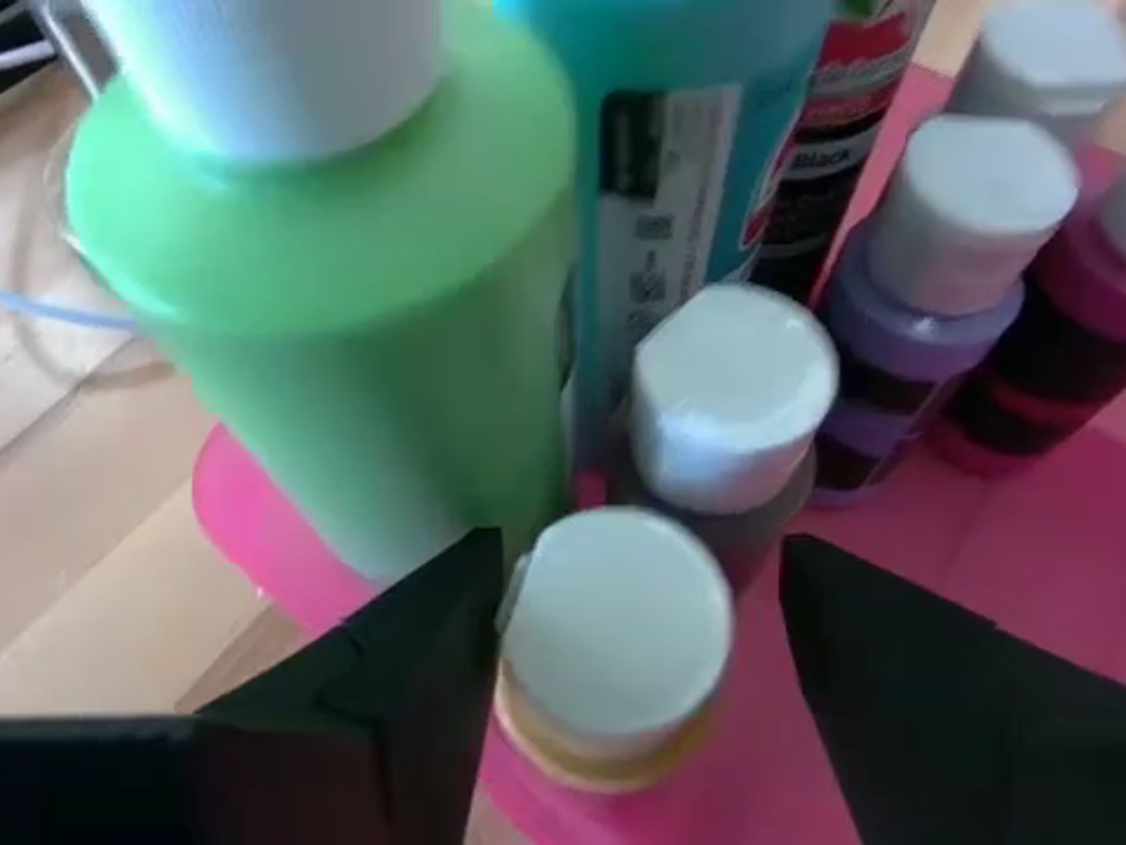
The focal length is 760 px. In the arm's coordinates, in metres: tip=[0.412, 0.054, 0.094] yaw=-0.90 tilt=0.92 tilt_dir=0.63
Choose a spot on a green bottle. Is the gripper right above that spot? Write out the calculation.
Green bottle: at (346, 280)
Where the gripper would land: (644, 561)
Gap right in the image: about -0.031 m
Gap up in the image: about 0.001 m
Image right, in the arm's axes = (cos(yaw), sin(yaw)) = (cos(-0.90), sin(-0.90)) = (0.622, -0.783)
Image up, in the arm's axes = (-sin(yaw), cos(yaw)) = (0.783, 0.622)
Move = gap right * image right + gap up * image up = -0.031 * (0.622, -0.783) + 0.001 * (0.783, 0.622) = (-0.018, 0.025) m
Goal = tip + move = (0.412, 0.054) + (-0.018, 0.025) = (0.394, 0.079) m
Distance to move = sqrt((-0.018)^2 + 0.025^2) = 0.031 m
Lined up (within 0.02 m)? 0.031 >= 0.02, so no
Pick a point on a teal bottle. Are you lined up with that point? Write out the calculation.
Teal bottle: at (697, 130)
Where the gripper would land: (644, 561)
Gap right in the image: about 0.005 m
Gap up in the image: about 0.045 m
Image right, in the arm's axes = (cos(yaw), sin(yaw)) = (cos(-0.90), sin(-0.90)) = (0.622, -0.783)
Image up, in the arm's axes = (-sin(yaw), cos(yaw)) = (0.783, 0.622)
Move = gap right * image right + gap up * image up = 0.005 * (0.622, -0.783) + 0.045 * (0.783, 0.622) = (0.038, 0.024) m
Goal = tip + move = (0.412, 0.054) + (0.038, 0.024) = (0.450, 0.078) m
Distance to move = sqrt(0.038^2 + 0.024^2) = 0.045 m
Lined up (within 0.02 m)? 0.045 >= 0.02, so no
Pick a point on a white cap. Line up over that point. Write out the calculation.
White cap: at (613, 632)
Where the gripper would land: (644, 561)
Gap right in the image: about -0.006 m
Gap up in the image: about -0.016 m
Image right, in the arm's axes = (cos(yaw), sin(yaw)) = (cos(-0.90), sin(-0.90)) = (0.622, -0.783)
Image up, in the arm's axes = (-sin(yaw), cos(yaw)) = (0.783, 0.622)
Move = gap right * image right + gap up * image up = -0.006 * (0.622, -0.783) + (-0.016) * (0.783, 0.622) = (-0.016, -0.005) m
Goal = tip + move = (0.412, 0.054) + (-0.016, -0.005) = (0.396, 0.049) m
Distance to move = sqrt((-0.016)^2 + (-0.005)^2) = 0.017 m
Already lined up (within 0.02 m)? 0.017 < 0.02, so yes
